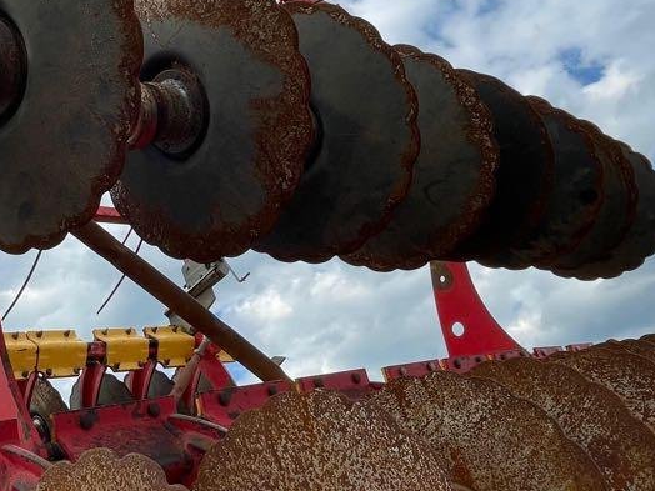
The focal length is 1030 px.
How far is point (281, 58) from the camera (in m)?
1.286
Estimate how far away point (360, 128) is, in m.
1.454
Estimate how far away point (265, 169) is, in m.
1.283
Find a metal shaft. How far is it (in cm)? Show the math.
Pixel: (179, 301)
Endpoints: (80, 226), (288, 380)
Apparent span = √((288 - 80)² + (380 - 226)²) = 259 px
Physical span ≈ 35.0 cm
Distance = focal length × physical span / apparent span = 1030 × 35.0 / 259 = 139.2 cm
